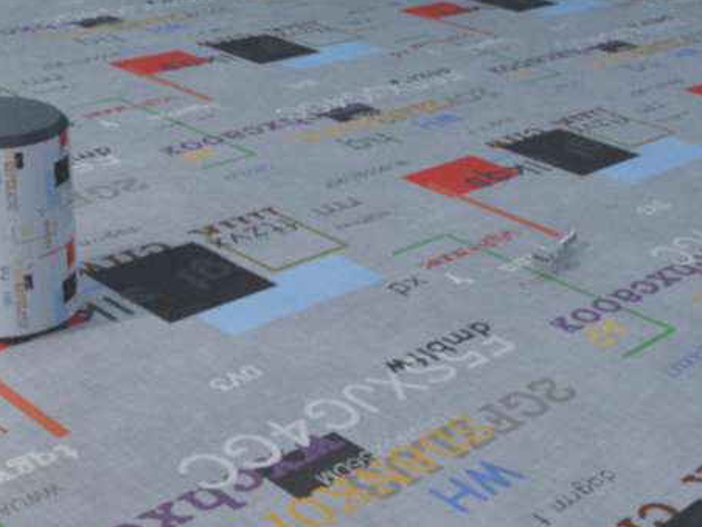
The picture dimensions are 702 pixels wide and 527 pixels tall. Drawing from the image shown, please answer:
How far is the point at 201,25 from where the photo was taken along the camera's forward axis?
1.274 metres

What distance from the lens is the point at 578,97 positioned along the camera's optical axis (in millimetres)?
1099

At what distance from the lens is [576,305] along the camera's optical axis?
2.366ft

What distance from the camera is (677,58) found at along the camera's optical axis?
1.233 metres

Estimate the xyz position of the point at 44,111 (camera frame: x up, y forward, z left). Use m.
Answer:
(0.077, 0.656, 0.155)

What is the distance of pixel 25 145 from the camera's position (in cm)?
62.2

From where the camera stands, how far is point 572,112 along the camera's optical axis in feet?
3.467

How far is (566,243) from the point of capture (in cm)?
78.1

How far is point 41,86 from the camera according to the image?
1068 millimetres

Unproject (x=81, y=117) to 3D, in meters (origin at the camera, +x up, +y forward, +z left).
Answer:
(0.113, 0.998, 0.208)

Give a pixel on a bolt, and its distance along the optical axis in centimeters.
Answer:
[550, 252], 75.7 centimeters
